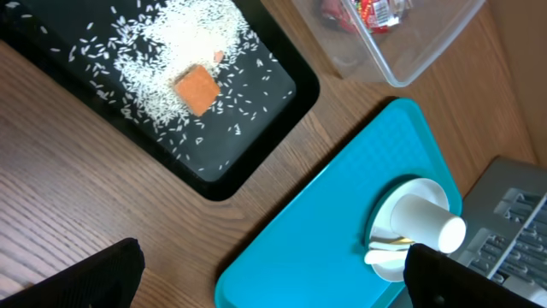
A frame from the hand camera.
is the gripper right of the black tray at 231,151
yes

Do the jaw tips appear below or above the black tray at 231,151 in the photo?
below

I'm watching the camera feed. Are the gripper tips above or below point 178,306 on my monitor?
above

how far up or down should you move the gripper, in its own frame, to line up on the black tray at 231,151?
down by 7 cm

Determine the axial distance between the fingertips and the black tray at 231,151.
23 cm

